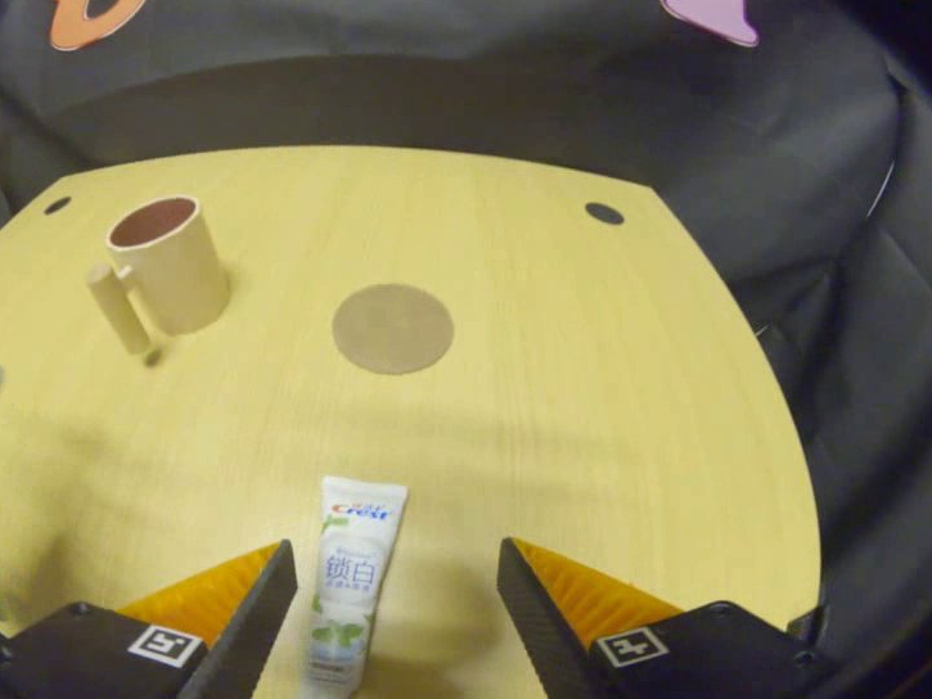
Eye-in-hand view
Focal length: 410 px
distance camera to the round brown coaster (cm): 31.1
viewer distance to the white toothpaste tube (cm): 16.8
the round brown coaster grip opening (cm): 9.3
d(the white toothpaste tube at (x=349, y=590), the cup at (x=165, y=266)) (cm): 25.4
